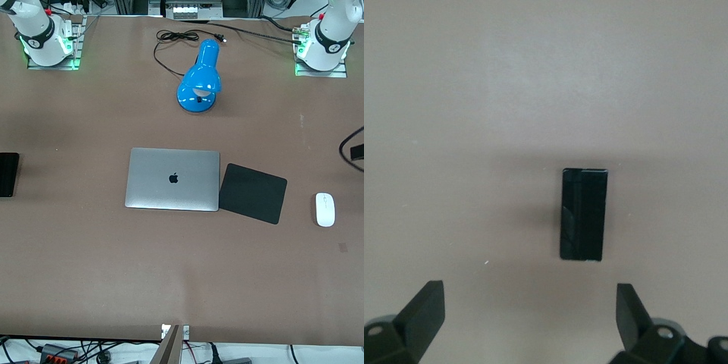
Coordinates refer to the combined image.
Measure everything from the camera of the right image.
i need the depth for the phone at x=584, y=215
The depth is 0.474 metres.
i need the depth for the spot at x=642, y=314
The depth is 0.116 metres.
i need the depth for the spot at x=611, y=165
The depth is 0.466 metres.
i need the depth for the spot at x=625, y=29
The depth is 0.419 metres.
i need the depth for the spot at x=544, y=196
The depth is 0.483 metres.
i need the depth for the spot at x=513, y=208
The depth is 0.490 metres.
